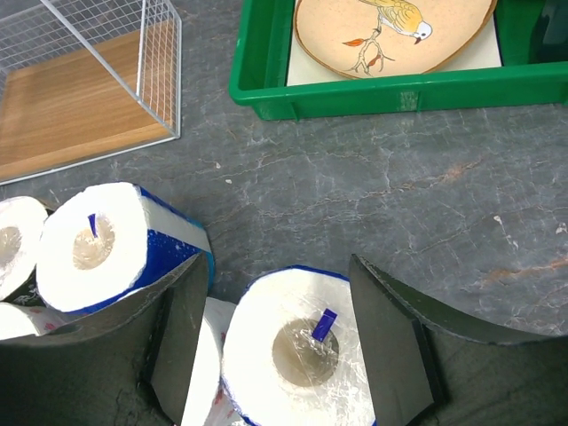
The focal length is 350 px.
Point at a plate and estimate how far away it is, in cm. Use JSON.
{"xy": [361, 39], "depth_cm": 37.2}
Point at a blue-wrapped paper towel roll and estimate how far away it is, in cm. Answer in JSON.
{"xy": [115, 239], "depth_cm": 26.3}
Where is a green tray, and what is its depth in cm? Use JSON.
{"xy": [519, 83], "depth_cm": 28.5}
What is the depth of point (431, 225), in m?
0.316
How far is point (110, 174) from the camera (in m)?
0.433
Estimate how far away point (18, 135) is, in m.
0.482
